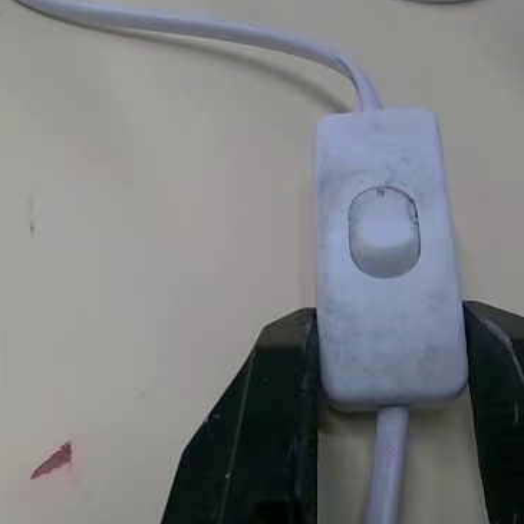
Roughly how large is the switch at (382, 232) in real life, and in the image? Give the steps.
True span ≈ 1.1 cm
Endpoints: (349, 232), (418, 232)
Span in the image = 418 − 349 = 69 px
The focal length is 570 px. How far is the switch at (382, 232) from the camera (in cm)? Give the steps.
Depth = focal length × true span ÷ span in the image = 570 × 1.1 ÷ 69 = 9.1 cm
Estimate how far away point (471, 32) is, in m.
0.156
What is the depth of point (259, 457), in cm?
6.6
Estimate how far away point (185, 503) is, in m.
0.063
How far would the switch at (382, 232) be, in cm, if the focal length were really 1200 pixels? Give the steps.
Depth = focal length × true span ÷ span in the image = 1200 × 1.1 ÷ 69 = 19.1 cm
